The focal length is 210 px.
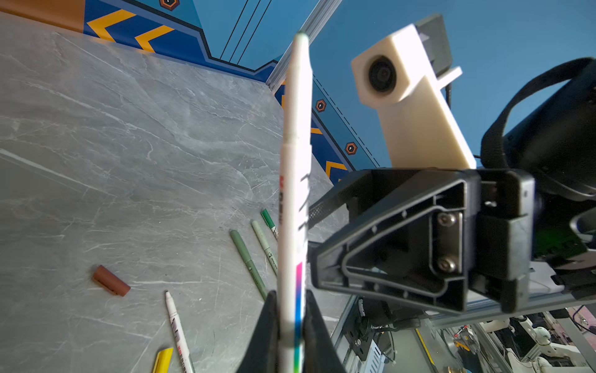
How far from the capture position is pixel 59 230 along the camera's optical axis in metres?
0.242

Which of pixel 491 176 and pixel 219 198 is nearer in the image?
pixel 491 176

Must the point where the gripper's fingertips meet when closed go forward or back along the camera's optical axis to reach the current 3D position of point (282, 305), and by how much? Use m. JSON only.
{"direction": "back", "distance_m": 0.020}

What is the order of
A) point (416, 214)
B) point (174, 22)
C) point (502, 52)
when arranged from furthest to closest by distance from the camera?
point (502, 52) > point (174, 22) > point (416, 214)

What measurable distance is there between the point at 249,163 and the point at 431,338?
747 mm

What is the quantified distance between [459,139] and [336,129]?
695 mm

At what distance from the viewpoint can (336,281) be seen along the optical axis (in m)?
0.092

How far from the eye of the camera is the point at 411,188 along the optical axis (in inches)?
4.05

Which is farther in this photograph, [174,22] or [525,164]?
[174,22]

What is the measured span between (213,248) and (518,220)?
0.355 m

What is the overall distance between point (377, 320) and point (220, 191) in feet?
1.413

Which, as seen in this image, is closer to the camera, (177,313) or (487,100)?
(177,313)

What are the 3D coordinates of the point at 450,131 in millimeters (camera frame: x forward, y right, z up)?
(117, 90, 27)

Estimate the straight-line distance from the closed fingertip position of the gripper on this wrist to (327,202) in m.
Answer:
0.060

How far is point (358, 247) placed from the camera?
3.62 inches

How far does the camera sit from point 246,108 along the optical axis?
0.639 m

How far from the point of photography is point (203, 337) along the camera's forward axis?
0.278m

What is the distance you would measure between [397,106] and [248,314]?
13.38 inches

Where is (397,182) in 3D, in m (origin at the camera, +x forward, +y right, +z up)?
(0.132, 0.067, 0.000)

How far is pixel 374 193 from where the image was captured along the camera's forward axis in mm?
149

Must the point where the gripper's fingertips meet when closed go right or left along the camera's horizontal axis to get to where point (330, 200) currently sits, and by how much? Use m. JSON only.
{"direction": "right", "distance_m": 0.026}

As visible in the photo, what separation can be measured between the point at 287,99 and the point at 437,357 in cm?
86.4

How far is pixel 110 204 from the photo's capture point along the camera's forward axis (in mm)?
287

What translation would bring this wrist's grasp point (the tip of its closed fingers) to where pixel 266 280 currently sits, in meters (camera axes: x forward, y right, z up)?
(0.289, -0.043, -0.116)

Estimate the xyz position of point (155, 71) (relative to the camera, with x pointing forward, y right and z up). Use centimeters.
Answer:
(47.5, -30.5, 23.6)

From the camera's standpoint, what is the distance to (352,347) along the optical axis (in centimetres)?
43.0

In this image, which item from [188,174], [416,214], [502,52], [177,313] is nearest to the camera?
[416,214]
